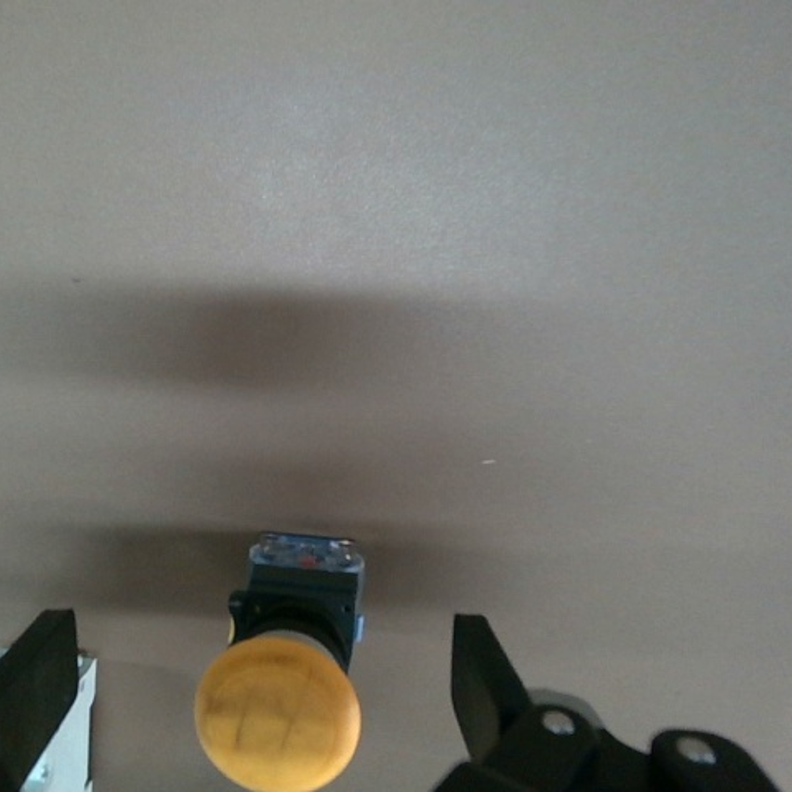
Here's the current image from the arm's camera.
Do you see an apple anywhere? No.
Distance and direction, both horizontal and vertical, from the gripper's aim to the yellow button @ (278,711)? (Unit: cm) 0.3 cm right, 0.9 cm down.
